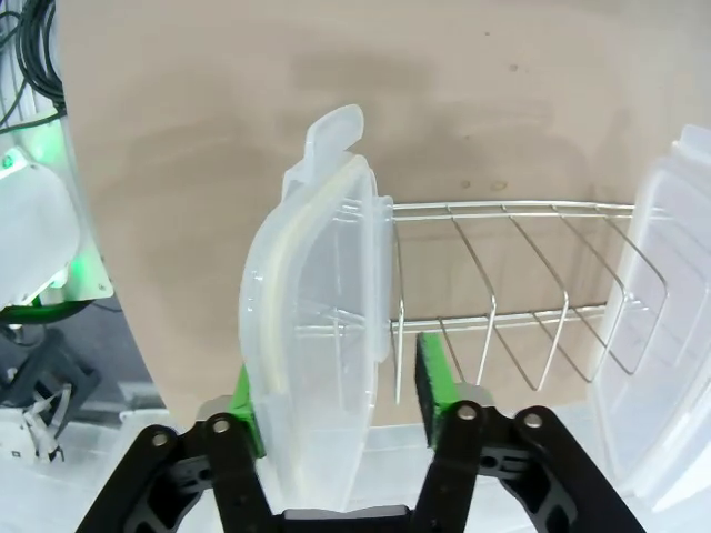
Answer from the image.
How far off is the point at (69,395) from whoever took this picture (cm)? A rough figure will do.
135 cm
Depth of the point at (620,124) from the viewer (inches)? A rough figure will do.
9 in
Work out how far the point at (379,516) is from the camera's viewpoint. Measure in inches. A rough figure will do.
3 in
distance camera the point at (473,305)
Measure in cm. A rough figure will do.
29 cm
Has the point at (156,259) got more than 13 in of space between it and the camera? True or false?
false
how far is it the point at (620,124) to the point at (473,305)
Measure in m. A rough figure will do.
0.17 m
